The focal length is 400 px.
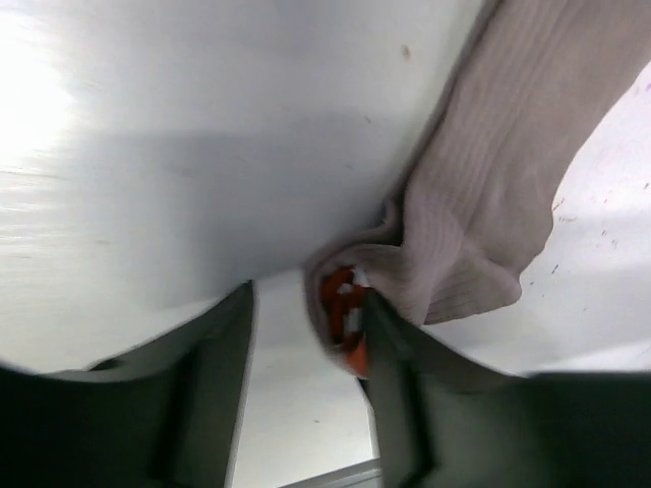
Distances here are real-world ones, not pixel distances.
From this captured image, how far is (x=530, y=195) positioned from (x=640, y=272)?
6.32 inches

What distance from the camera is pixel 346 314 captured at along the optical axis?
0.159m

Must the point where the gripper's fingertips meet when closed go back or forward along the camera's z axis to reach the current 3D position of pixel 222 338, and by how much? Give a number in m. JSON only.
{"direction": "back", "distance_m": 0.041}

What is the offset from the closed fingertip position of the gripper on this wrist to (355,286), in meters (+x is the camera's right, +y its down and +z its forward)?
(0.019, -0.002, 0.013)

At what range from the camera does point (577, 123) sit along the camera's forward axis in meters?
0.166

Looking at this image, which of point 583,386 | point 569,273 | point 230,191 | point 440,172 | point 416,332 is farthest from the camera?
point 569,273

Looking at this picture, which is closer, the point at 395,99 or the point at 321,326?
the point at 395,99

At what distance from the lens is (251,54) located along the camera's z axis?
10.8 centimetres

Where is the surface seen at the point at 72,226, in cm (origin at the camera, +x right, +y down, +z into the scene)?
(-7.5, -0.6, 11.9)

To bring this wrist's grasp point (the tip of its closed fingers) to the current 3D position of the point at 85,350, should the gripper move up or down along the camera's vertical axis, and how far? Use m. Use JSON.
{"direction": "down", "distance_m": 0.021}

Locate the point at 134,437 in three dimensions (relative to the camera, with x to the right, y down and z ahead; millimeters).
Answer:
(-29, 30, 61)

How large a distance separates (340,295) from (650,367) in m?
0.443

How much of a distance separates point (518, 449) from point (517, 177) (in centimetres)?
15.5

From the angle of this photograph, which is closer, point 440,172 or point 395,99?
point 395,99

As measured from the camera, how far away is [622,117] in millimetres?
174

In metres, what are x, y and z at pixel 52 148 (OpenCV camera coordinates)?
(-0.072, -0.026, 0.104)

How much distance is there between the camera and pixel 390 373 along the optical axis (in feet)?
0.325

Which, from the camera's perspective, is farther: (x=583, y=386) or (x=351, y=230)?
(x=351, y=230)

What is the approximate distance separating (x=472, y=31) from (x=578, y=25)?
44mm

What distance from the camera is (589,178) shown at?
0.191m

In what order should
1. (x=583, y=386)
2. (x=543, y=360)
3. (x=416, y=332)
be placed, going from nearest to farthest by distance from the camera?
(x=583, y=386), (x=416, y=332), (x=543, y=360)

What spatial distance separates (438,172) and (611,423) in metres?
0.134

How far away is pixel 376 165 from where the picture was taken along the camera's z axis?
14.4 cm

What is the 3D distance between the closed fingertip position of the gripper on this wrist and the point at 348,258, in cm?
2.3

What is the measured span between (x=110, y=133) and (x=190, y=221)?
0.117ft

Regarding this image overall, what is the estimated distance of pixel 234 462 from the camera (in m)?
0.234

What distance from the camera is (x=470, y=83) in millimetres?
137
